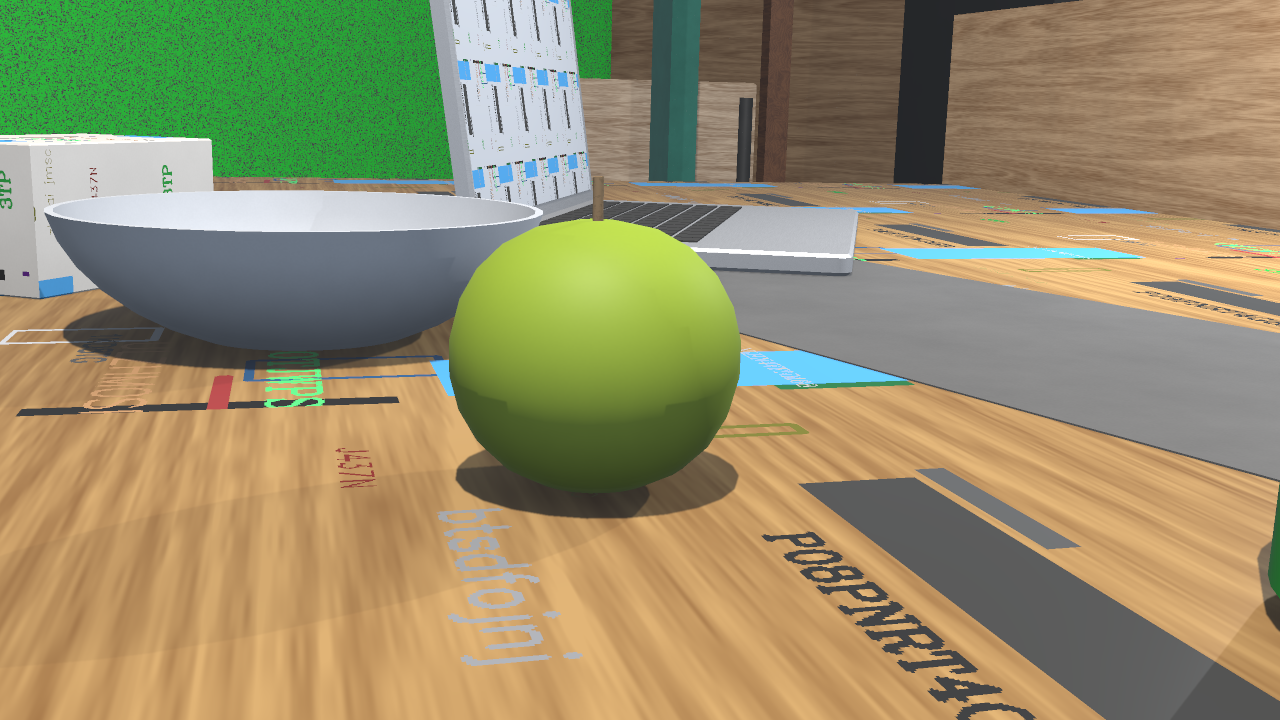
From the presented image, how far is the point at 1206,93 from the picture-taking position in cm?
114.5

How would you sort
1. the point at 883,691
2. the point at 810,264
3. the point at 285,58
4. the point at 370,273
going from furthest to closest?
the point at 285,58 → the point at 810,264 → the point at 370,273 → the point at 883,691

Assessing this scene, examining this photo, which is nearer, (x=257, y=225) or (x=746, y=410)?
(x=746, y=410)

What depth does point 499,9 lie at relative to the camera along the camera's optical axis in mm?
807

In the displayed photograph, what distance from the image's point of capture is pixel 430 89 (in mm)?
3228

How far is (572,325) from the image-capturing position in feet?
0.885

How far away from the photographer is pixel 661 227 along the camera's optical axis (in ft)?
2.640

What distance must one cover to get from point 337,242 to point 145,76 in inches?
98.84

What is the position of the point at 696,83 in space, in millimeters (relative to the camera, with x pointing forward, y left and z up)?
(2417, -106, 520)

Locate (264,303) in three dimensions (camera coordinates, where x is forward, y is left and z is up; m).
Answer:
(0.418, 0.122, 0.018)

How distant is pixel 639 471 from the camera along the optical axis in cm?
28.4

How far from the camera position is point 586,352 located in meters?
0.269

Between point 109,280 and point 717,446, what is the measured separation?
8.72 inches

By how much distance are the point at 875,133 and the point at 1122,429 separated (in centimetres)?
287.0

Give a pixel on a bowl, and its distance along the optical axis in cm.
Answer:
[287,268], 40.8 cm

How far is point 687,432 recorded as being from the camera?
0.926ft

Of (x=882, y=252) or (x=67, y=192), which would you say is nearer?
(x=67, y=192)

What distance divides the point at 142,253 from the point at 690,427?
218mm
